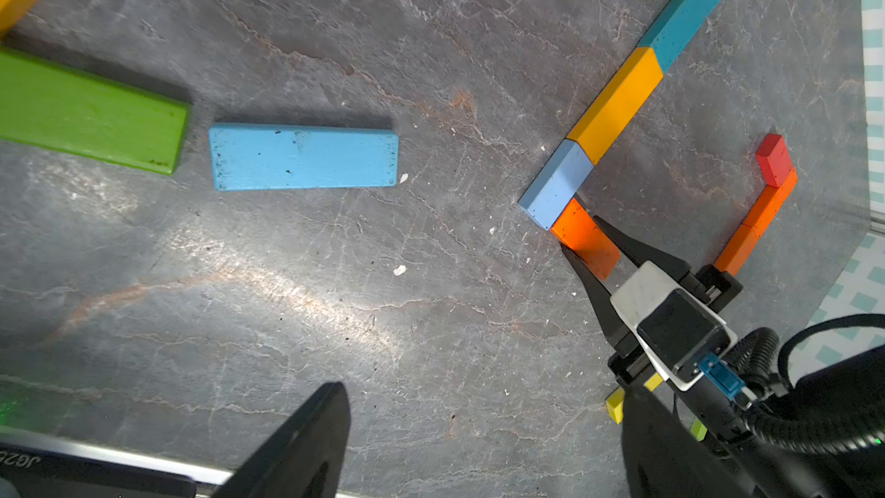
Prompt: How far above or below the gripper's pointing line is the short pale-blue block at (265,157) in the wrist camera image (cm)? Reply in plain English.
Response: Nudge it 2.5 centimeters up.

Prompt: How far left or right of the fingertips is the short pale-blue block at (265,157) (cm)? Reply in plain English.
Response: 10.5 centimeters left to line up with the short pale-blue block at (265,157).

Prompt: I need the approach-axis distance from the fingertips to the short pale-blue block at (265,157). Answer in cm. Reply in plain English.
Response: It's 10.5 centimeters.

